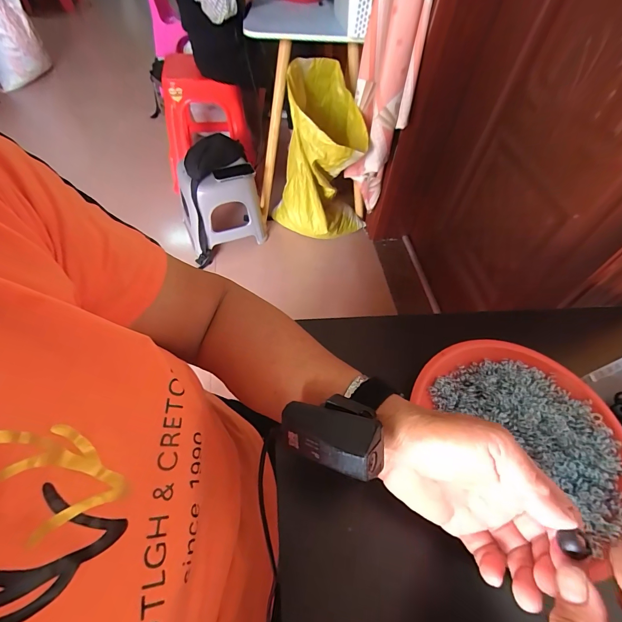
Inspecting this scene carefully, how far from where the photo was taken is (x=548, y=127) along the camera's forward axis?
2.808 feet

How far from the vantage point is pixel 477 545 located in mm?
240

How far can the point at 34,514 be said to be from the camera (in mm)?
155

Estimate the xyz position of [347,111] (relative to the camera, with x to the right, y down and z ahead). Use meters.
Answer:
(0.130, -0.710, 1.203)

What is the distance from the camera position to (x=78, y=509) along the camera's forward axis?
0.545 ft

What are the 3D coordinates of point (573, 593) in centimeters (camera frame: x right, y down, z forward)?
(13.2, 14.2, 17.3)

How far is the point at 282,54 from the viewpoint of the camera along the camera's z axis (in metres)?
1.08

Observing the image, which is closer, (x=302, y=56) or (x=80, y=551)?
(x=80, y=551)

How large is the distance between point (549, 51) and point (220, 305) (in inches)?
37.79

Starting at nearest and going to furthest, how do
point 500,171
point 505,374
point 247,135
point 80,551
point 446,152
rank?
point 80,551 → point 505,374 → point 500,171 → point 446,152 → point 247,135

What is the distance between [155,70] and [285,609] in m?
2.36

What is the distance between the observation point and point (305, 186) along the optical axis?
130.1cm

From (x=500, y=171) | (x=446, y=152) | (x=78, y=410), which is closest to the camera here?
(x=78, y=410)

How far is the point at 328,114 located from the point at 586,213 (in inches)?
36.40

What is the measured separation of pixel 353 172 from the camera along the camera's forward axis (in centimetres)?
129.5

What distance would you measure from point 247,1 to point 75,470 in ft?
4.92

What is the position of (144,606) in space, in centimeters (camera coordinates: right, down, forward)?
(-8.5, 15.1, 17.6)

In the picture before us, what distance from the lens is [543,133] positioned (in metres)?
0.88

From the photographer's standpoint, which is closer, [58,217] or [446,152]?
[58,217]

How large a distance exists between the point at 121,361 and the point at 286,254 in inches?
54.60

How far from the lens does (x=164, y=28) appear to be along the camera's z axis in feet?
5.91

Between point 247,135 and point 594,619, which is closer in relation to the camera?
point 594,619

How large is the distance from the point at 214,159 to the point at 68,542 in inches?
57.55
